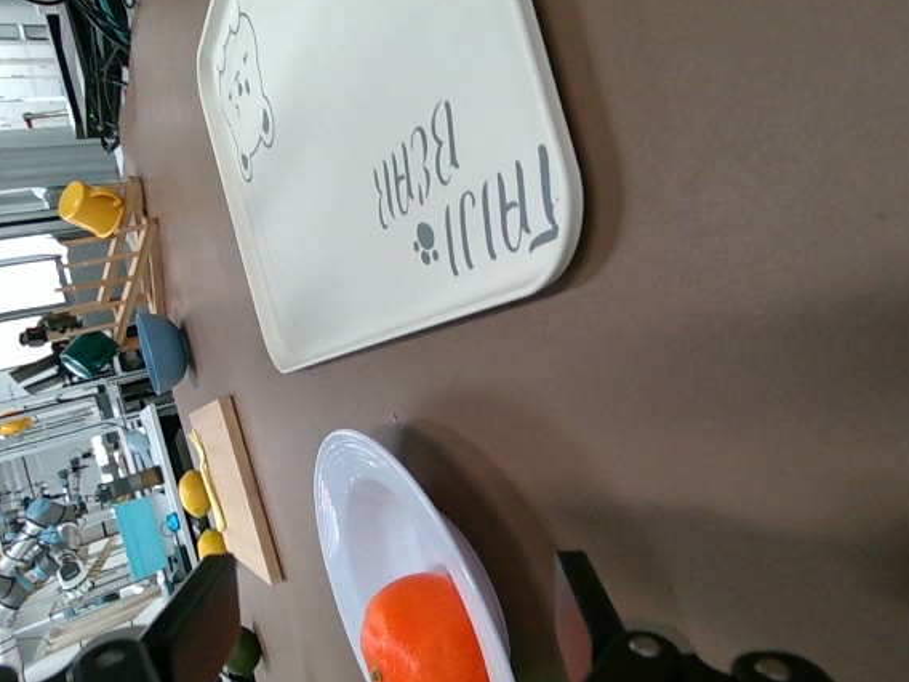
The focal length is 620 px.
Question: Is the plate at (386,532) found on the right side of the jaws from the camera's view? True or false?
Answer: False.

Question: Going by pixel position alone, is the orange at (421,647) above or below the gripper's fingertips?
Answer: Below.

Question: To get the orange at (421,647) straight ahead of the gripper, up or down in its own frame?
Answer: Down.

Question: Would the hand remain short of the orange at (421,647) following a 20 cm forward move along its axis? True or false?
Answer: False.

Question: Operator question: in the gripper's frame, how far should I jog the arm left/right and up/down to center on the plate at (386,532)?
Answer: 1.9 cm to the left, 8.3 cm down.

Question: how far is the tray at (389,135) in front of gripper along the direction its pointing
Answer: About 14.0 cm.

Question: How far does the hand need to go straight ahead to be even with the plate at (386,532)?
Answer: About 21.2 cm.

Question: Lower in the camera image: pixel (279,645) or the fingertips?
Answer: Pixel (279,645).

